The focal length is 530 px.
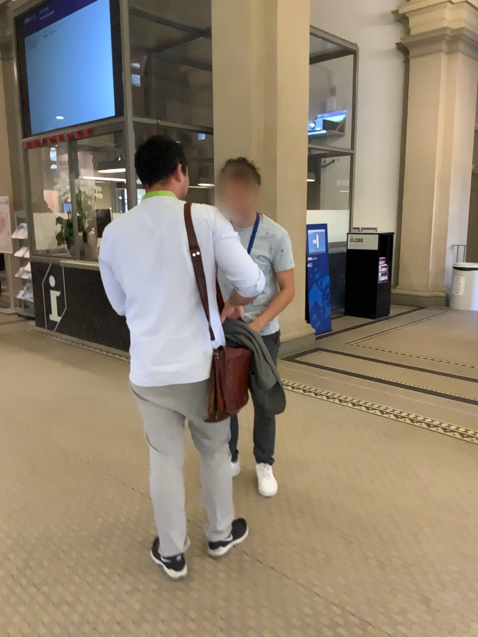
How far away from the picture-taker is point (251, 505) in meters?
2.79

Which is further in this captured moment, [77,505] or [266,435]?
[77,505]

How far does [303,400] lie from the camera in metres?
4.36

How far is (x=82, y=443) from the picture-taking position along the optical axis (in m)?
3.57

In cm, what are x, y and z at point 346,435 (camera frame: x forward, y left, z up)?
(365, -74, -83)

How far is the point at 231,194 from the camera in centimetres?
254

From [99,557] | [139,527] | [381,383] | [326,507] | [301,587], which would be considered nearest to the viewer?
[301,587]

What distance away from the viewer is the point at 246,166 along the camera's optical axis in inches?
100

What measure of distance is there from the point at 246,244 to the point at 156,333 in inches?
33.1

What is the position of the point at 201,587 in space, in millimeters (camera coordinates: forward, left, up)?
(2162, 157, -1112)

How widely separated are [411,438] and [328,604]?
1.77m

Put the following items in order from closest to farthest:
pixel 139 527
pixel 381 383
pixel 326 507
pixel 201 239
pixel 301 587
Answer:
pixel 201 239 < pixel 301 587 < pixel 139 527 < pixel 326 507 < pixel 381 383

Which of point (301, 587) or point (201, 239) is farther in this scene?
point (301, 587)

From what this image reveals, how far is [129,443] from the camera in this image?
356 centimetres

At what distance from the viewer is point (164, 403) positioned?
6.87 ft

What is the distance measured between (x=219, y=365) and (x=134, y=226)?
0.62m

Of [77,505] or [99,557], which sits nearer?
[99,557]

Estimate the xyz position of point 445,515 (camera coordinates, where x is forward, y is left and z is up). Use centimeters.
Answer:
(269, -105, -101)

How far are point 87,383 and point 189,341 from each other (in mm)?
3098

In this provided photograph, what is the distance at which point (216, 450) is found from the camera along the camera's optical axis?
227cm

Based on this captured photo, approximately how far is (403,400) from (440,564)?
2066 mm

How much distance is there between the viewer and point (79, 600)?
2.11 m

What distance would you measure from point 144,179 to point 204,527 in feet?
5.04
